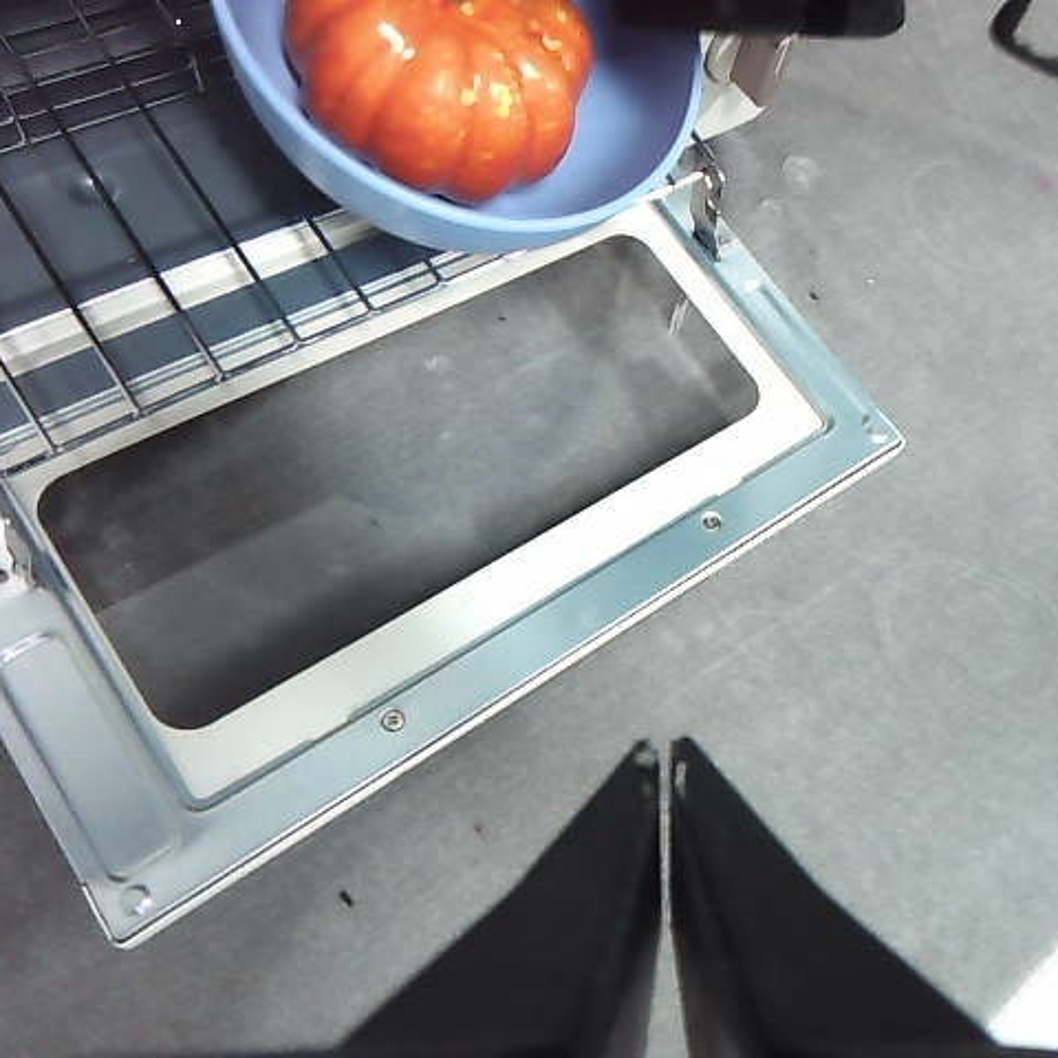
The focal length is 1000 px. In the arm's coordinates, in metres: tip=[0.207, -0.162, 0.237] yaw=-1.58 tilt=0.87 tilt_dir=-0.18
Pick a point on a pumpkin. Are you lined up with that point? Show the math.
Pumpkin: at (439, 91)
Where the gripper would land if it went straight down: (533, 956)
Gap right in the image ~ -0.049 m
Gap up in the image ~ 0.199 m
Image right, in the arm's axes = (cos(yaw), sin(yaw)) = (cos(-1.58), sin(-1.58)) = (-0.009, -1.000)
Image up, in the arm's axes = (-sin(yaw), cos(yaw)) = (1.000, -0.009)
Move = gap right * image right + gap up * image up = -0.049 * (-0.009, -1.000) + 0.199 * (1.000, -0.009) = (0.199, 0.047) m
New position = tip + move = (0.207, -0.162) + (0.199, 0.047) = (0.406, -0.115) m
Distance to move = sqrt(0.199**2 + 0.047**2) = 0.204 m
Lined up (within 0.02 m)? 0.204 >= 0.02, so no
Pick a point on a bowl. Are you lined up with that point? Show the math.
Bowl: at (618, 155)
Where the gripper would land if it went straight down: (533, 956)
Gap right in the image ~ 0.004 m
Gap up in the image ~ 0.219 m
Image right, in the arm's axes = (cos(yaw), sin(yaw)) = (cos(-1.58), sin(-1.58)) = (-0.009, -1.000)
Image up, in the arm's axes = (-sin(yaw), cos(yaw)) = (1.000, -0.009)
Move = gap right * image right + gap up * image up = 0.004 * (-0.009, -1.000) + 0.219 * (1.000, -0.009) = (0.219, -0.006) m
New position = tip + move = (0.207, -0.162) + (0.219, -0.006) = (0.426, -0.168) m
Distance to move = sqrt(0.219**2 + (-0.006)**2) = 0.219 m
Lined up (within 0.02 m)? 0.219 >= 0.02, so no
